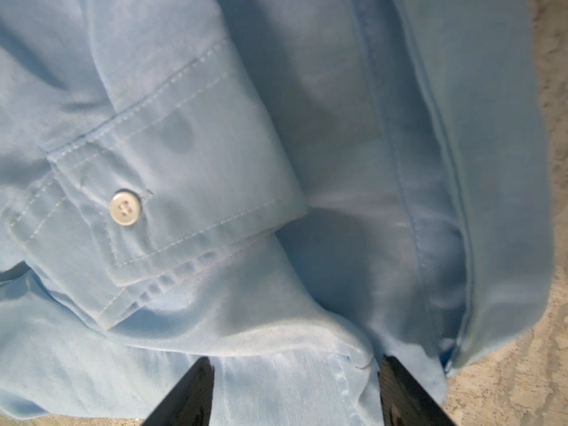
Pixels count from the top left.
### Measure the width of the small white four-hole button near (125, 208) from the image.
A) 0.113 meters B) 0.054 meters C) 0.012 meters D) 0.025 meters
C

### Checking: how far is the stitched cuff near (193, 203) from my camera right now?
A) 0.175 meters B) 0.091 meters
B

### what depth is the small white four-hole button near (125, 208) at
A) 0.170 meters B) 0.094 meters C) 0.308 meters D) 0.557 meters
B

